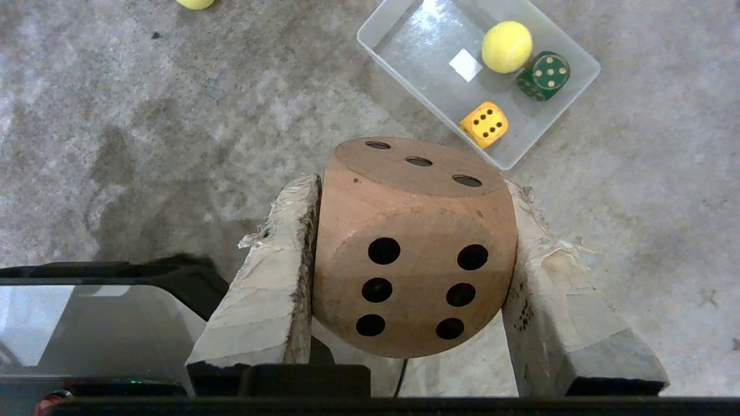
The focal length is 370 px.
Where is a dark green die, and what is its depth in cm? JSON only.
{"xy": [543, 77], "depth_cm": 48.9}
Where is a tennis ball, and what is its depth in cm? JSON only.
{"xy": [507, 41], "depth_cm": 48.2}
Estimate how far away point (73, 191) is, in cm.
60.0
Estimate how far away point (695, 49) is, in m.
0.527
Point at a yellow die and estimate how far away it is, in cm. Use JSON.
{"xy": [484, 123], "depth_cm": 50.0}
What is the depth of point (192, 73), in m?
0.570
